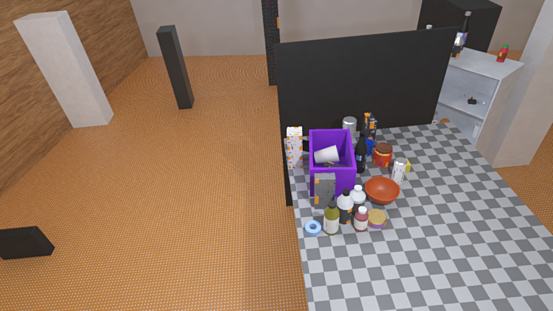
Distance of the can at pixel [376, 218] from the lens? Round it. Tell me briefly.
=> 4 feet or so.
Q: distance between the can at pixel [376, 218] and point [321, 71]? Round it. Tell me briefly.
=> About 3 feet, straight-line.
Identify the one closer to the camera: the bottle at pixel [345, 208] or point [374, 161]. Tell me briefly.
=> That's the bottle at pixel [345, 208].
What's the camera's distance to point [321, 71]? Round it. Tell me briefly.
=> 6 feet or so.
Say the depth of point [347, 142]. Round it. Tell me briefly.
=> I'd estimate 5 feet.
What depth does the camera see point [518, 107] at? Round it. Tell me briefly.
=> About 8 feet.
